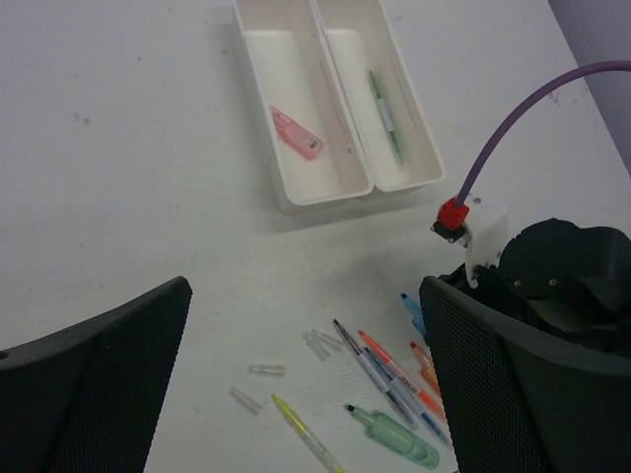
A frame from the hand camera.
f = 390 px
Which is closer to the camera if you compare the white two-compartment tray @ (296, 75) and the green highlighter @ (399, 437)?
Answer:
The green highlighter.
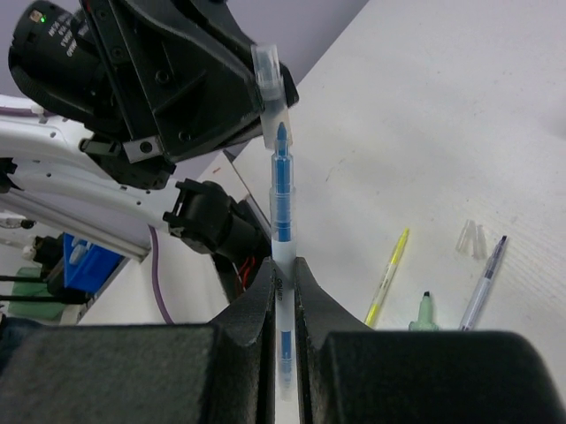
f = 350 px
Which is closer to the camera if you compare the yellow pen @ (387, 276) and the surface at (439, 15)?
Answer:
The yellow pen @ (387, 276).
